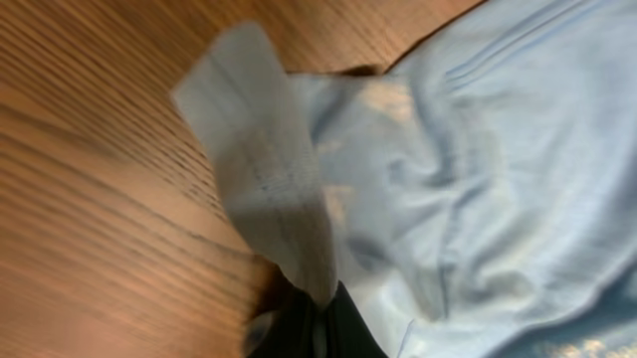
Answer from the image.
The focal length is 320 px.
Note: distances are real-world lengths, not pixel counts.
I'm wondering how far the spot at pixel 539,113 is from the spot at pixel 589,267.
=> approx. 0.095 meters
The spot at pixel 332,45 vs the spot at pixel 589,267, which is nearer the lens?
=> the spot at pixel 332,45
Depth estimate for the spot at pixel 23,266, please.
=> approx. 0.147 meters
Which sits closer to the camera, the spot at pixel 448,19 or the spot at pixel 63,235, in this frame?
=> the spot at pixel 448,19
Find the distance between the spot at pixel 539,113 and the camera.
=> approx. 0.137 meters
